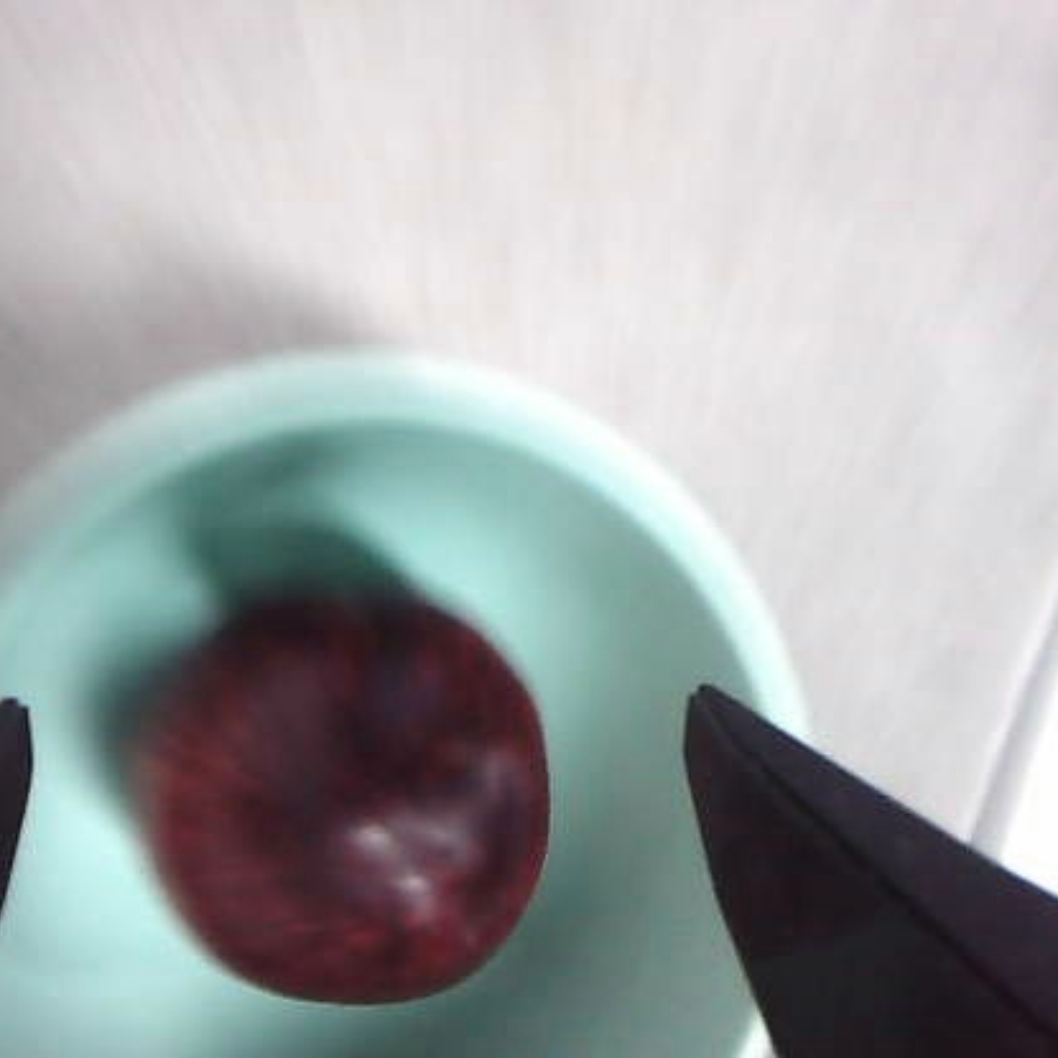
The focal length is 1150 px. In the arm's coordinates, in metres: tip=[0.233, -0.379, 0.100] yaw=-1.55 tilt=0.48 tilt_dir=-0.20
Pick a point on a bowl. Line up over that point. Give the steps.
Bowl: pixel (651, 574)
Spot straight below the gripper: (347, 697)
Gap right in the picture: about 0.045 m
Gap up in the picture: about 0.015 m
Picture right, in the arm's axes = (cos(yaw), sin(yaw)) = (cos(-1.55), sin(-1.55)) = (0.021, -1.000)
Picture up, in the arm's axes = (-sin(yaw), cos(yaw)) = (1.000, 0.021)
Move = gap right * picture right + gap up * picture up = 0.045 * (0.021, -1.000) + 0.015 * (1.000, 0.021) = (0.016, -0.045) m
Target = tip + move = (0.233, -0.379) + (0.016, -0.045) = (0.249, -0.424) m
Length of the move = sqrt(0.016^2 + (-0.045)^2) = 0.048 m
Lined up before moving (within 0.02 m)? 0.048 >= 0.02, so no
